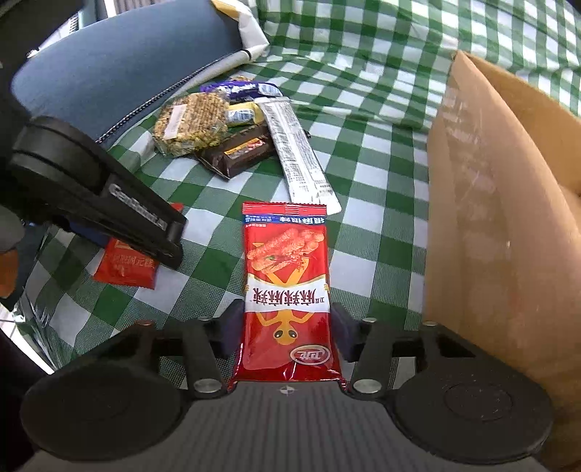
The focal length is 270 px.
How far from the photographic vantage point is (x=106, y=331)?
150 millimetres

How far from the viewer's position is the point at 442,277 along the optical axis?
0.151m

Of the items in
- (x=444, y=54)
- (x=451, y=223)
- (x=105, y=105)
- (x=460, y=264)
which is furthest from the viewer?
(x=444, y=54)

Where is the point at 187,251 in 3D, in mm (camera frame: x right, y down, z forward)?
(-74, 6, 193)

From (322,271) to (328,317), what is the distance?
29mm

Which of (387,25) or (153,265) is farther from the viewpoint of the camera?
(387,25)

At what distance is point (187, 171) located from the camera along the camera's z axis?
0.810 feet

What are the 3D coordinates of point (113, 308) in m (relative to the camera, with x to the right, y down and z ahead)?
(-0.124, 0.046, 0.161)

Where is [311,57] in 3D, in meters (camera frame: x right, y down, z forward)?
(0.047, -0.364, 0.443)

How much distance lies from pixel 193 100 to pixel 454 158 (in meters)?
0.260

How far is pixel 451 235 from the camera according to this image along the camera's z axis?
0.154 metres

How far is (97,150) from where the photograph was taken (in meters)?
0.071

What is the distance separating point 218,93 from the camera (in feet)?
0.833

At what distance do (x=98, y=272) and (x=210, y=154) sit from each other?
147 millimetres

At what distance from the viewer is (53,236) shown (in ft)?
0.572

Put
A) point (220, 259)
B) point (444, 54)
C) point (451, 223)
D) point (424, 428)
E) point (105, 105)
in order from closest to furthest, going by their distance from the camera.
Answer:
point (424, 428) → point (451, 223) → point (220, 259) → point (105, 105) → point (444, 54)

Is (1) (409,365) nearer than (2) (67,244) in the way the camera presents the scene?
Yes

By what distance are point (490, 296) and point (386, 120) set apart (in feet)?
0.944

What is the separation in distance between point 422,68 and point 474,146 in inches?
15.23

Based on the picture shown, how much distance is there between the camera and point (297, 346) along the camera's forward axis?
0.131m

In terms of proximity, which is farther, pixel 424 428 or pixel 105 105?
pixel 105 105

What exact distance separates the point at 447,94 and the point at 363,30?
0.956 ft

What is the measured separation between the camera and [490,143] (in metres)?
0.112
